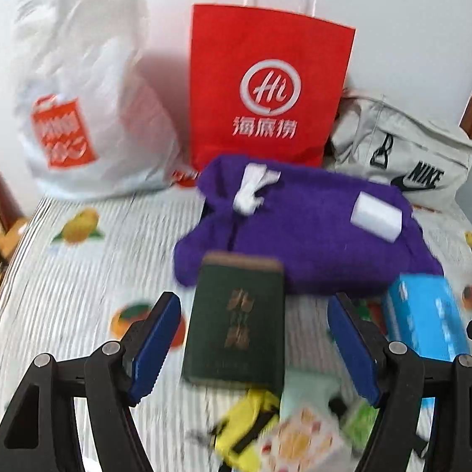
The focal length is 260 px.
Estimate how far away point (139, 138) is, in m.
0.289
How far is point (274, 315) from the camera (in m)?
0.206
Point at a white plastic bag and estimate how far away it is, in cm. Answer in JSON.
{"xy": [87, 86], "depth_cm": 20.1}
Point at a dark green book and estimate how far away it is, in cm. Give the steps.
Position in the image: (236, 316)
Endpoints: (190, 316), (284, 328)
Span in pixels = √((284 - 190)² + (328 - 316)²) = 95 px
Actual span ≈ 7.7 cm
Distance from the camera = focal length × actual span / span in pixels = 260 × 7.7 / 95 = 21.1 cm
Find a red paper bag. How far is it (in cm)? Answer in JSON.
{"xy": [267, 86], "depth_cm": 31.9}
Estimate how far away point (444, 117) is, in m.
0.507
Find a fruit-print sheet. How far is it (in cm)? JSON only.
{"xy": [83, 295], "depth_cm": 24.5}
